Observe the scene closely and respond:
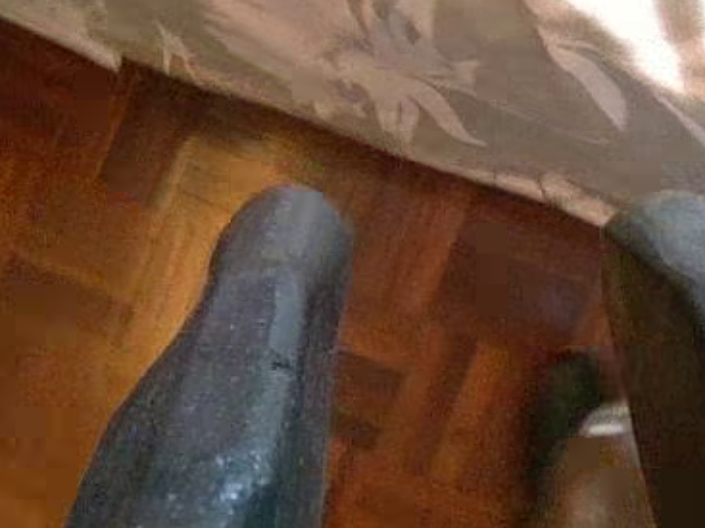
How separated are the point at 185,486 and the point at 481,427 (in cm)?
65.7

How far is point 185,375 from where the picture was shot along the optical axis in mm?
66

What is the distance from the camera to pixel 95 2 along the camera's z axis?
462 millimetres

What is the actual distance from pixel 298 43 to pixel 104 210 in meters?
0.443

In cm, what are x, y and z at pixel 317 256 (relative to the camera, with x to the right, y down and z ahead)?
(-0.4, -0.1, 8.4)

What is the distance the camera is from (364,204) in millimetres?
705

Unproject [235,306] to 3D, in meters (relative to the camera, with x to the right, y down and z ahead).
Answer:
(-0.011, 0.004, 0.073)

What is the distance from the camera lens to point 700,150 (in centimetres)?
29.3

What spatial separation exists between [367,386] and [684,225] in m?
0.634

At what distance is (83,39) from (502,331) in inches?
16.61

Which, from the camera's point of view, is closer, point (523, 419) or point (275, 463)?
point (275, 463)

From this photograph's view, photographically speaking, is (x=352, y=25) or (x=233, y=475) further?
(x=352, y=25)

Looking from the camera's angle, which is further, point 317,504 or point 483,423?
point 483,423

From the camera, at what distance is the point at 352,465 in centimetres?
70.8

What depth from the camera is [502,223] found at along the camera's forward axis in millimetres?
686

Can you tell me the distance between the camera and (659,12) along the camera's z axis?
25.7 centimetres

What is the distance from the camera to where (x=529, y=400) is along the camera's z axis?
684 mm

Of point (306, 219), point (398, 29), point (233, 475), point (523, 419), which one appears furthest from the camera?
point (523, 419)

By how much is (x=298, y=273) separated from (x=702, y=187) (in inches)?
11.15

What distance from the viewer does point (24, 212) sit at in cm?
76.7

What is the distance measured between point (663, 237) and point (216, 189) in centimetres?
66.8

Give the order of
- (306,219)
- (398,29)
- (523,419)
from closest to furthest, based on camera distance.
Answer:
(306,219), (398,29), (523,419)

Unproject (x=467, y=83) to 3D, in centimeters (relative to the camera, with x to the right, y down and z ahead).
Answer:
(5.0, -7.8, 32.7)
